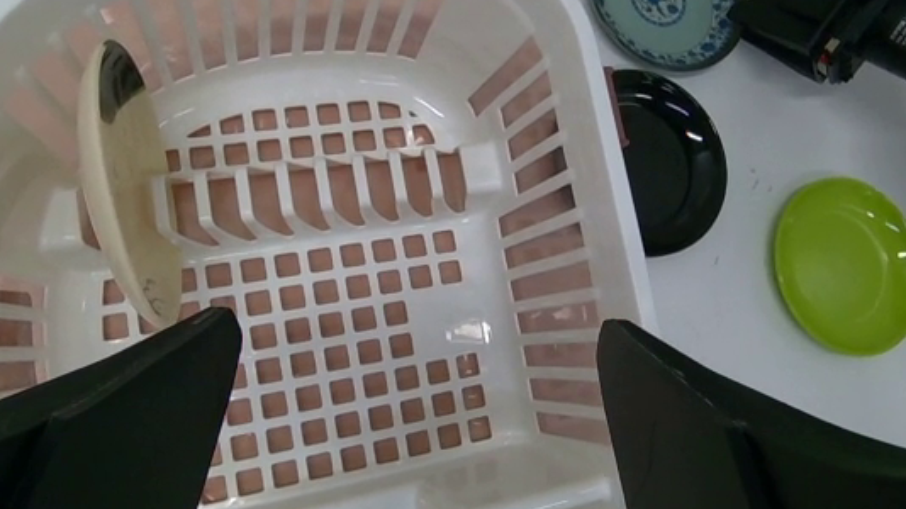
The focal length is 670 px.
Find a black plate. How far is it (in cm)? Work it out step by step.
Location: (676, 165)
Edge pixels: (658, 77), (692, 243)
Span in pixels = sqrt((692 - 658)^2 + (243 - 77)^2) = 169 px
Real span ≈ 13.6 cm
Depth = focal length * real span / span in pixels = 670 * 13.6 / 169 = 53.9 cm
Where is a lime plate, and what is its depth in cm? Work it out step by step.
Location: (845, 250)
Edge pixels: (820, 180), (878, 354)
Span in pixels = sqrt((878 - 820)^2 + (354 - 180)^2) = 183 px
Real span ≈ 15.3 cm
Depth = focal length * real span / span in pixels = 670 * 15.3 / 183 = 56.0 cm
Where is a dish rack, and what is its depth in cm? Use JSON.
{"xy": [394, 185], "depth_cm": 42.2}
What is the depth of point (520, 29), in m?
0.380
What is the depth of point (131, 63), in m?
0.358
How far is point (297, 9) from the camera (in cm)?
39.1
